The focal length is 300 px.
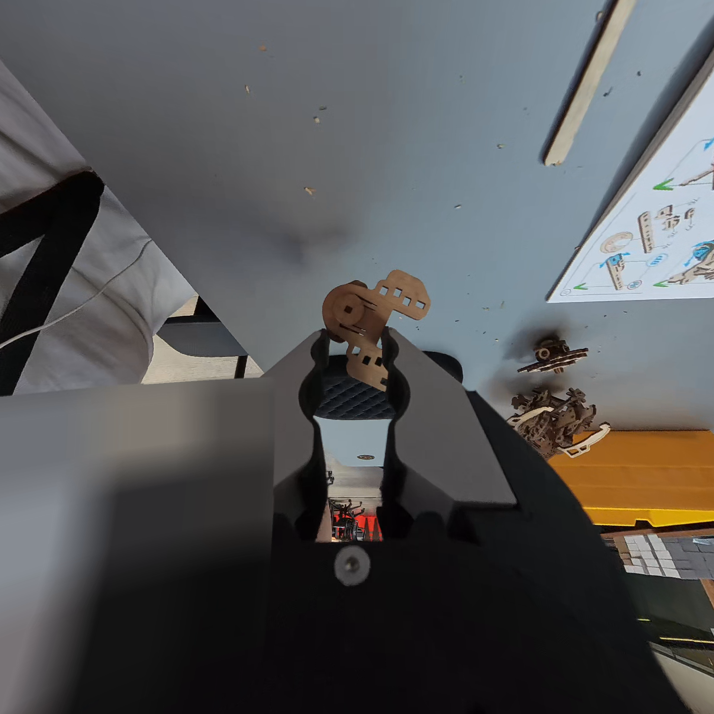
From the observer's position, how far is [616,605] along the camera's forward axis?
0.049 m

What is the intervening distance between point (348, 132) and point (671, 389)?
41.2 centimetres

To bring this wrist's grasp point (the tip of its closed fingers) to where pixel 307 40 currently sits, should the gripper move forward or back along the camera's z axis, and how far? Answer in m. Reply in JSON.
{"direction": "back", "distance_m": 0.043}

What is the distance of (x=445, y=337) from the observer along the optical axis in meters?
0.259

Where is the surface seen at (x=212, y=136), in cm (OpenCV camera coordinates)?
(-6.6, -10.1, 13.8)

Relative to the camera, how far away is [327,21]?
10.6cm

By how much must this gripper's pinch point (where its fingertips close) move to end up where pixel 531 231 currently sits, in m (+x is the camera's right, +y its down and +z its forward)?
(0.102, -0.059, 0.019)

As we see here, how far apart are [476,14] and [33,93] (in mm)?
179

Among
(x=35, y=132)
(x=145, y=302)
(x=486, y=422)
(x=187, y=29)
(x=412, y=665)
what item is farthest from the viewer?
(x=145, y=302)

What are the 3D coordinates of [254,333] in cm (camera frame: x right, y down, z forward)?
(-9.1, -2.1, 26.5)

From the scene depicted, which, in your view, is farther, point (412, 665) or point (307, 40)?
point (307, 40)

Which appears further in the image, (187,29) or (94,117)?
(94,117)

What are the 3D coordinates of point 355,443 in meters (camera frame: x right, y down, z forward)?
(-0.003, 0.152, 0.526)

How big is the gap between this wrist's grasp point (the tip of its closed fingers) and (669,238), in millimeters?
188

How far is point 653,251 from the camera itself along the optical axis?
7.02 inches

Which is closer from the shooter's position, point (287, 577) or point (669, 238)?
point (287, 577)

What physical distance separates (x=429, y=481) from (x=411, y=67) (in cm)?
14.8

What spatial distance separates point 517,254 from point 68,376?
0.986 ft

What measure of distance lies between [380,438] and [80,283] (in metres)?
0.416

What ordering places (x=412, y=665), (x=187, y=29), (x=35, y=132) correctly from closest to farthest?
(x=412, y=665), (x=187, y=29), (x=35, y=132)

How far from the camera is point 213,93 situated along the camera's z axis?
0.408 feet

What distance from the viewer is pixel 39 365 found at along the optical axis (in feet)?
0.592

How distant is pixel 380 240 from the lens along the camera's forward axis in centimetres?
18.1

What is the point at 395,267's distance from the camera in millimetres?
197

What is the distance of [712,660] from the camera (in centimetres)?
414.3

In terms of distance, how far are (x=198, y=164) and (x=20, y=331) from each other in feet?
0.422

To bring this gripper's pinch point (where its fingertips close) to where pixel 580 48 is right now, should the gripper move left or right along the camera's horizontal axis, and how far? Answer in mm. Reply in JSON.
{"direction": "right", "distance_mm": 84}
